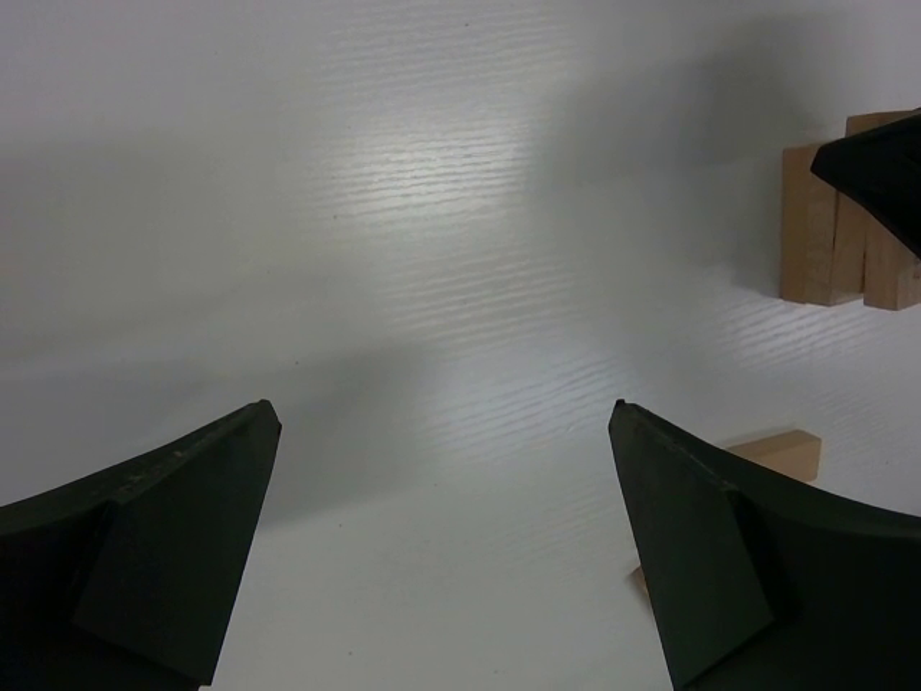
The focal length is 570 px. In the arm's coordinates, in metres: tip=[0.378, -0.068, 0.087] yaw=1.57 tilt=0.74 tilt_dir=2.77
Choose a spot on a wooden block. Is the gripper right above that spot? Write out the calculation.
Wooden block: at (890, 269)
Spot straight below the gripper: (384, 357)
Gap right in the image ≈ 0.204 m
Gap up in the image ≈ 0.033 m
Image right, in the arm's axes = (cos(yaw), sin(yaw)) = (cos(1.57), sin(1.57)) = (0.001, 1.000)
Image up, in the arm's axes = (-sin(yaw), cos(yaw)) = (-1.000, 0.001)
Move = gap right × image right + gap up × image up = 0.204 × (0.001, 1.000) + 0.033 × (-1.000, 0.001) = (-0.033, 0.204) m
New position = tip + move = (0.378, -0.068) + (-0.033, 0.204) = (0.345, 0.136) m
Length of the move = √((-0.033)² + 0.204²) = 0.207 m
Lined up (within 0.02 m)? 0.207 ≥ 0.02, so no
